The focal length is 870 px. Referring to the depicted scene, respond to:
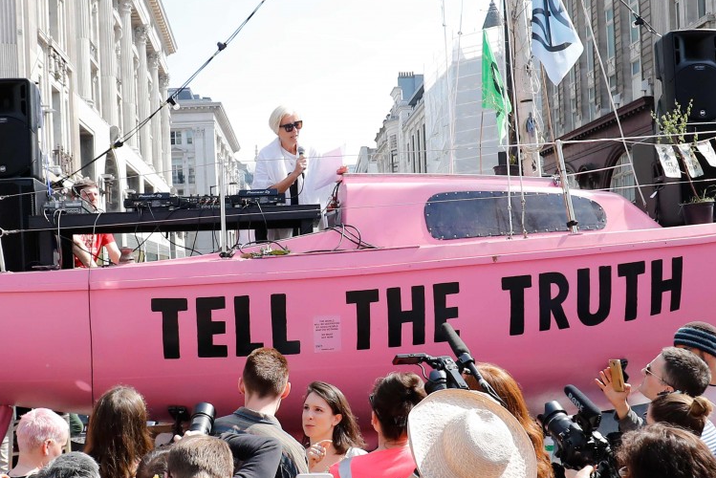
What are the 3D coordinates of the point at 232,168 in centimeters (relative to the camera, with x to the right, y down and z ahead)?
(-125, -70, 860)

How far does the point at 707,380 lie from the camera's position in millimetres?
4585

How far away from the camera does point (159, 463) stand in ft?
10.9

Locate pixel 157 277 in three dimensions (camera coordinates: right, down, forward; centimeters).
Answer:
(-173, 33, 744)

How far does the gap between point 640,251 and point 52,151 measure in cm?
2324

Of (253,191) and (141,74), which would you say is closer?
(253,191)

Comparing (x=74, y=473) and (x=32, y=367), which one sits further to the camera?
(x=32, y=367)

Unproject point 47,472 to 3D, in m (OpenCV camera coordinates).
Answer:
(-1.12, 0.84, 3.11)

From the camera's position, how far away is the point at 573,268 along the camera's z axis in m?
7.68

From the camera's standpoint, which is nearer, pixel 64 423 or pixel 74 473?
pixel 74 473

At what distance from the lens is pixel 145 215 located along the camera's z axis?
8.22m

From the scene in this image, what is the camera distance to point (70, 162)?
28.3 meters

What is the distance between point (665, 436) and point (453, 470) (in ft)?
2.21

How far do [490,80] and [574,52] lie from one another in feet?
17.8

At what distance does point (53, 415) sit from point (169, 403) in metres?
3.93

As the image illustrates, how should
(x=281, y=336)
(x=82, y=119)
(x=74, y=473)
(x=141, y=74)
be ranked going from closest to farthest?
(x=74, y=473)
(x=281, y=336)
(x=82, y=119)
(x=141, y=74)

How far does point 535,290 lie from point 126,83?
39141mm

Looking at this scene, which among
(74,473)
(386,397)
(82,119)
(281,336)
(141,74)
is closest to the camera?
(74,473)

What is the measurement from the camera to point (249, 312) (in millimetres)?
7510

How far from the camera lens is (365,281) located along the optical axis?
7.52 metres

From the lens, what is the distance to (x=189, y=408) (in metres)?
7.88

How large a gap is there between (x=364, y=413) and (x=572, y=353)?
1.97 meters

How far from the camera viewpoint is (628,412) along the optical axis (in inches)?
189
